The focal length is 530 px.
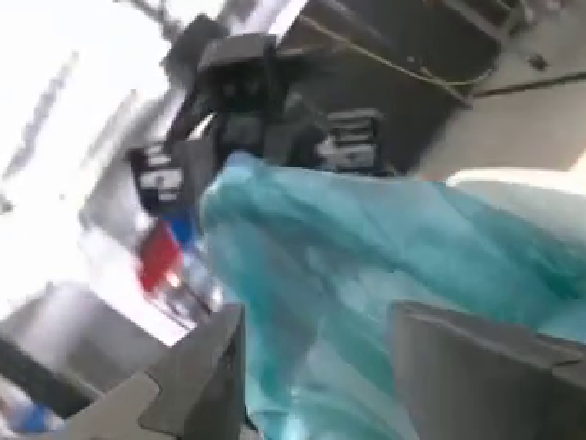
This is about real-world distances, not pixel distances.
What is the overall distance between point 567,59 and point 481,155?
758 mm

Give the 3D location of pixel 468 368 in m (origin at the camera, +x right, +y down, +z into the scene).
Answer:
(0.025, 0.021, 0.077)

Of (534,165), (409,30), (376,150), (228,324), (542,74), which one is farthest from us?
(409,30)

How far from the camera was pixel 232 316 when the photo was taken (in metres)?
0.097

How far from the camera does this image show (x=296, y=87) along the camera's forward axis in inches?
15.29

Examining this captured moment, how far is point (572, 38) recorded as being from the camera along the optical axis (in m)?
3.588

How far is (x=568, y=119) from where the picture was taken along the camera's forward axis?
2.943 m

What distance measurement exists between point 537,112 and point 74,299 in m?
3.987

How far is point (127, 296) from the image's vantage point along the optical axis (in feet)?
15.438

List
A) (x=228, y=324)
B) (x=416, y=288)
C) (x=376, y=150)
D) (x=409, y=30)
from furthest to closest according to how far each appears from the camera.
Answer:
(x=409, y=30), (x=376, y=150), (x=416, y=288), (x=228, y=324)

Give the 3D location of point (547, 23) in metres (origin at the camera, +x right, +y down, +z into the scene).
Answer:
(1.841, -1.423, 3.971)

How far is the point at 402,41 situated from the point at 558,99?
1.529m

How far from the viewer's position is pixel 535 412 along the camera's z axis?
2.50 inches

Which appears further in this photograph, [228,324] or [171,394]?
[228,324]

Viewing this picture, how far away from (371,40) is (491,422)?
4.605 metres

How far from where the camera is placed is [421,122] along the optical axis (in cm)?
455.9

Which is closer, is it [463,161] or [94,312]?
[463,161]

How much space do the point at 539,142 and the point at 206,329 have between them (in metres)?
3.320

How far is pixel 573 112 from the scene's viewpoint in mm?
2928

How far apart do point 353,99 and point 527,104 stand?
1.413 metres

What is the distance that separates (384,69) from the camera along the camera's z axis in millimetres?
4431

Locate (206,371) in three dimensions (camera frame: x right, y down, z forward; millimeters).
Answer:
(-13, 22, 76)

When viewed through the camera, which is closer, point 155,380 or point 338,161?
point 155,380
